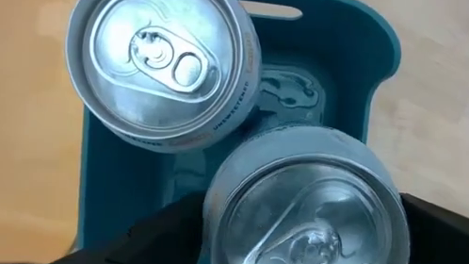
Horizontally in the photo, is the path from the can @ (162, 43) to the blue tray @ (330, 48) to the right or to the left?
right
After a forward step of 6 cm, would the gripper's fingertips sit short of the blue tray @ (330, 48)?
yes
